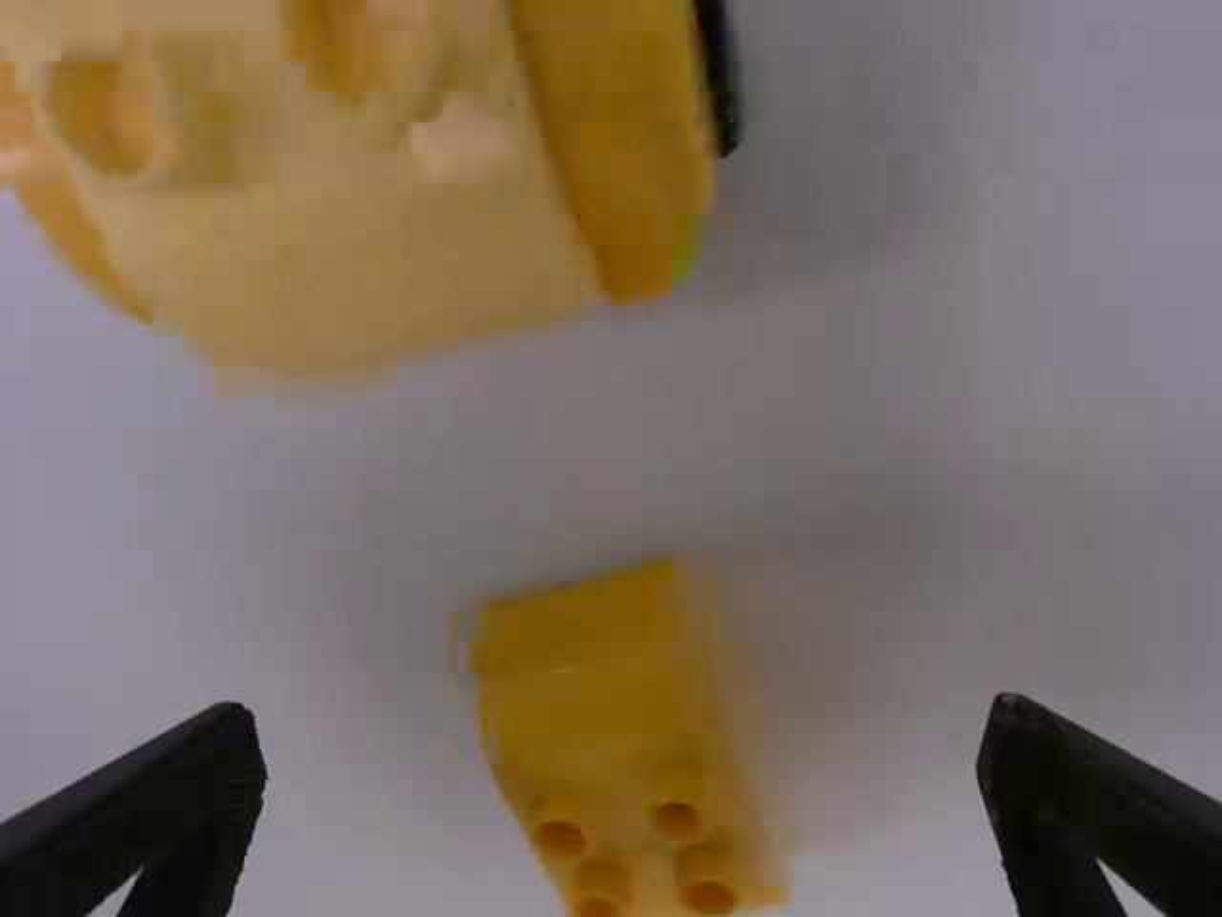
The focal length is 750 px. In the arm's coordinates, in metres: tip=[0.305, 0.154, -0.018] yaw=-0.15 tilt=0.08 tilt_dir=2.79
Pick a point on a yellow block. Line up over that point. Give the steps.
Yellow block: at (604, 711)
Going straight down, the gripper lands at: (618, 741)
Gap right in the image ≈ -0.002 m
Gap up in the image ≈ 0.003 m
Image right, in the arm's axes = (cos(yaw), sin(yaw)) = (cos(-0.15), sin(-0.15)) = (0.989, -0.149)
Image up, in the arm's axes = (-sin(yaw), cos(yaw)) = (0.149, 0.989)
Move = gap right × image right + gap up × image up = -0.002 × (0.989, -0.149) + 0.003 × (0.149, 0.989) = (-0.002, 0.003) m
Target = tip + move = (0.305, 0.154) + (-0.002, 0.003) = (0.303, 0.157) m
Length of the move = √((-0.002)² + 0.003²) = 0.004 m
Lined up to begin with (within 0.02 m)? 0.004 < 0.02, so yes
